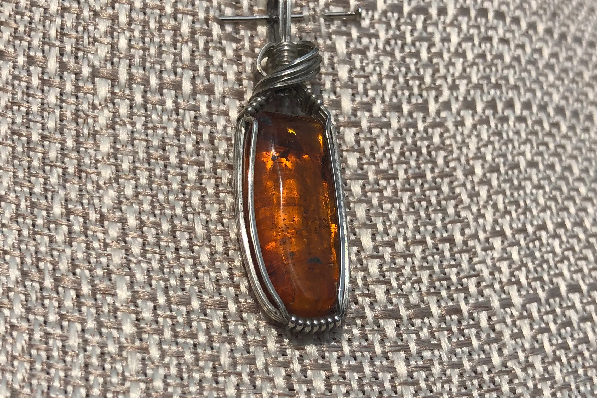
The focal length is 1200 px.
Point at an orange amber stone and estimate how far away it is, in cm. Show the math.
Position in the image: (296, 212)
Edges: (283, 115), (311, 317)
Size in pixels = sqrt((311 - 283)^2 + (317 - 115)^2) = 204 px
True size ≈ 2.4 cm
Distance = focal length * true size / size in pixels = 1200 * 2.4 / 204 = 14.1 cm
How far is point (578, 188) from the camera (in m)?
0.158
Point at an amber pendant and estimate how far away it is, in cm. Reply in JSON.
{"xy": [291, 185], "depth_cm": 14.2}
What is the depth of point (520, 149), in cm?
15.6
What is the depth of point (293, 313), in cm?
13.7
